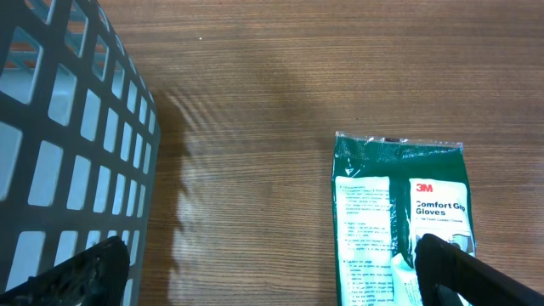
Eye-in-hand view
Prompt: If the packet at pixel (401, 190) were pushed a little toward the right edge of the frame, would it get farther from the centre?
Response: yes

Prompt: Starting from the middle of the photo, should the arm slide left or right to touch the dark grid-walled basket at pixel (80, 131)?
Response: left

